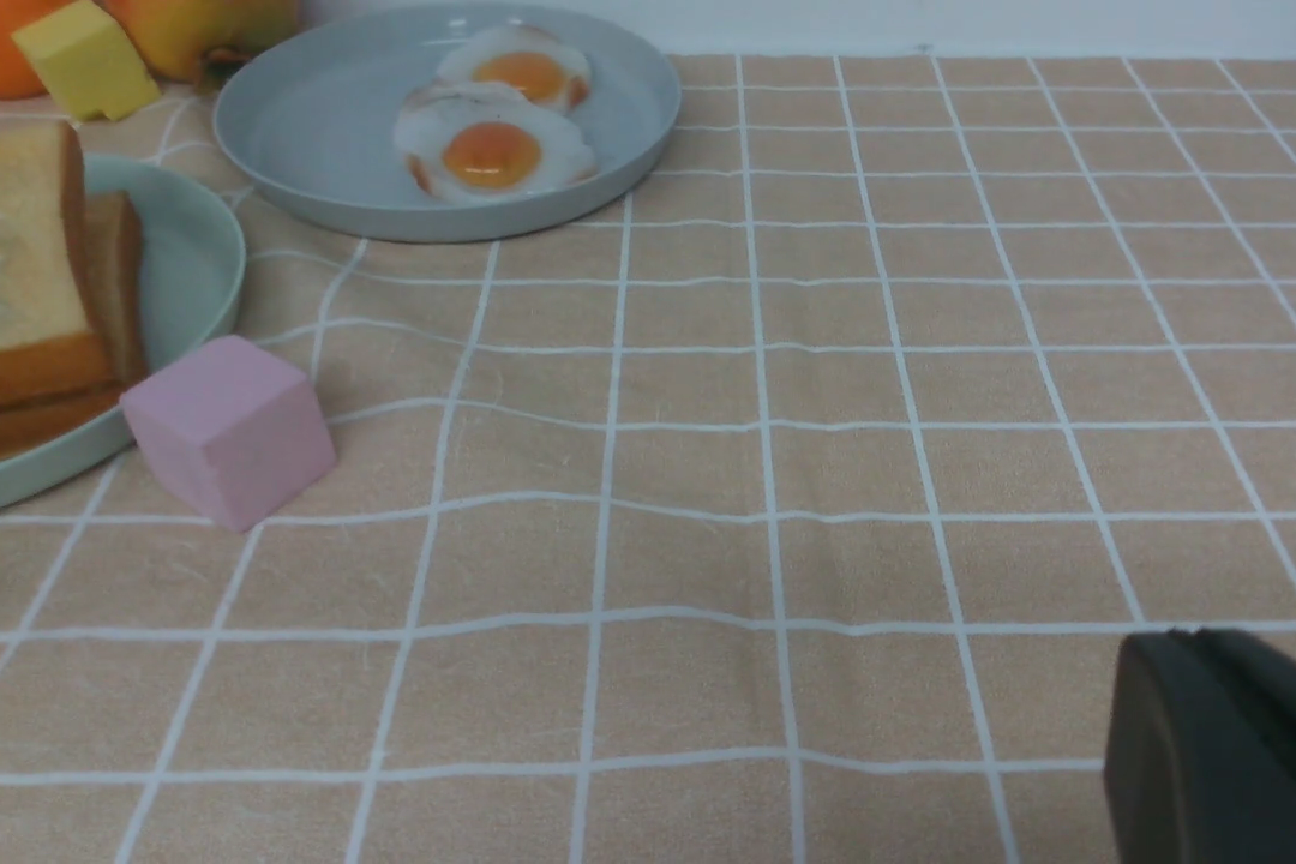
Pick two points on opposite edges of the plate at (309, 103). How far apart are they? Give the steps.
Actual span ~ 18.2 cm
Opposite edges: (215, 128), (674, 117)
Span in pixels = sqrt((674 - 215)**2 + (128 - 117)**2) = 459 px
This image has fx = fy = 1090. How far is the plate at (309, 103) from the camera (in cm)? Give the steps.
Distance = focal length * actual span / span in pixels = 1090 * 18.2 / 459 = 43.2 cm
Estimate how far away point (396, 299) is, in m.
0.381
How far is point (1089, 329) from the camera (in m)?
0.379
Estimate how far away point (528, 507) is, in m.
0.308
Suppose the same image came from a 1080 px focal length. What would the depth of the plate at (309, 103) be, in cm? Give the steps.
Distance = focal length * actual span / span in pixels = 1080 * 18.2 / 459 = 42.8 cm
